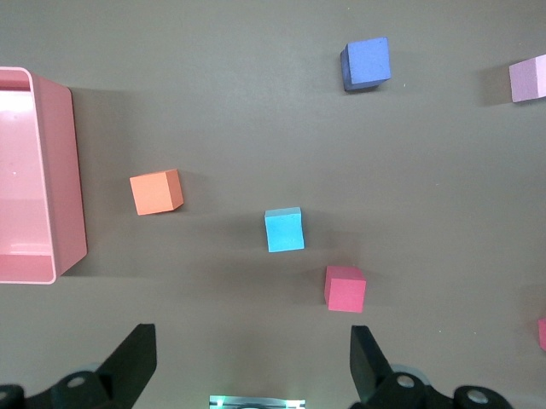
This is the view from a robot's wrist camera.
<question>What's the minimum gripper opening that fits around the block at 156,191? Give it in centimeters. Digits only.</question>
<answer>7.5</answer>
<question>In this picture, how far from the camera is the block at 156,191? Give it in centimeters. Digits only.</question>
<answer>52.6</answer>
